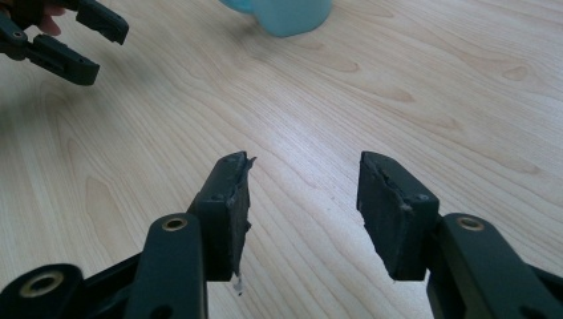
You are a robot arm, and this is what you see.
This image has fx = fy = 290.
Input: Which lies at the greater depth: the point at column 545, row 160 or the point at column 55, row 169?
Output: The point at column 55, row 169
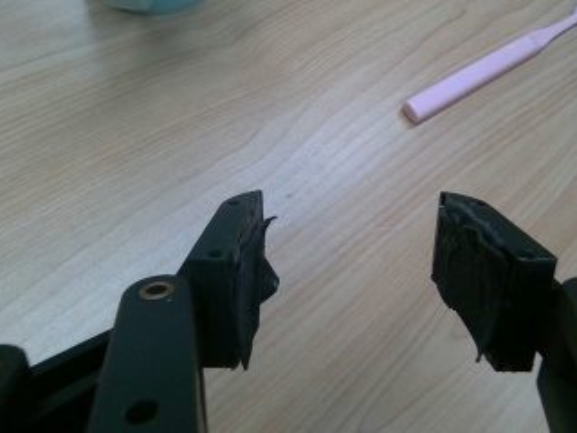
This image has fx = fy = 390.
Input: Which lies at the greater depth: the point at column 433, row 65 or the point at column 265, row 190?
Output: The point at column 433, row 65
